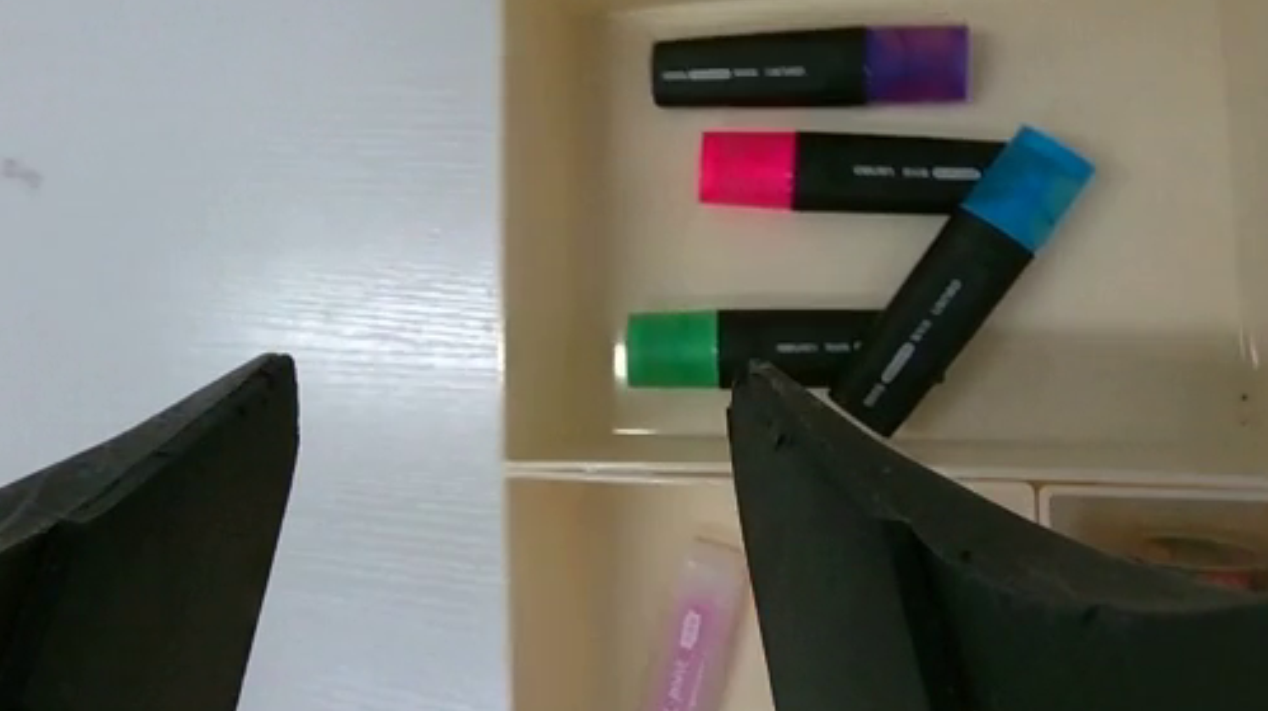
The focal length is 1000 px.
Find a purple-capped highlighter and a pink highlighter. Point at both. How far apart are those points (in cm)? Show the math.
Purple-capped highlighter: pixel (844, 67), depth ~ 33.2 cm
Pink highlighter: pixel (687, 689), depth ~ 34.8 cm
Difference across the image ~ 22.1 cm
Depth difference = 34.8 - 33.2 = 1.6 cm
Straight-line distance = sqrt(difference across the image**2 + depth difference**2) = sqrt(22.1**2 + 1.6**2) = 22.2 cm
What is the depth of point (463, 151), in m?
0.39
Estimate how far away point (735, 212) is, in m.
0.35
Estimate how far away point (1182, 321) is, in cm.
31.0
